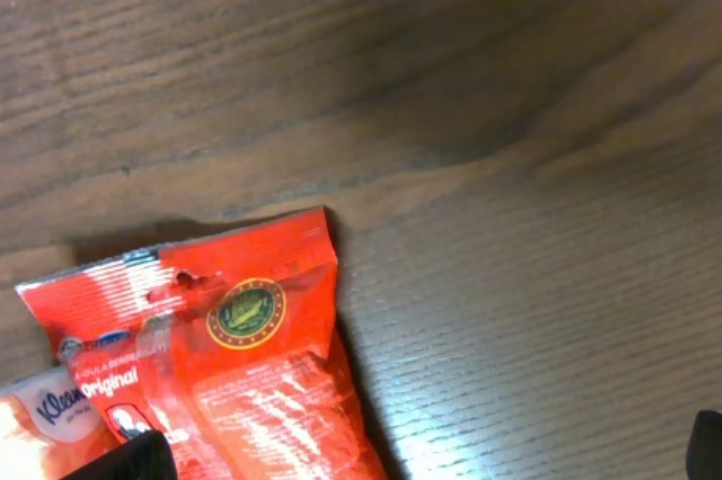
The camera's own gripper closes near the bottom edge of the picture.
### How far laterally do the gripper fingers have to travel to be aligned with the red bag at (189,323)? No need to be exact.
83 mm to the left

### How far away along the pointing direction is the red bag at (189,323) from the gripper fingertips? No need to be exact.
86 mm

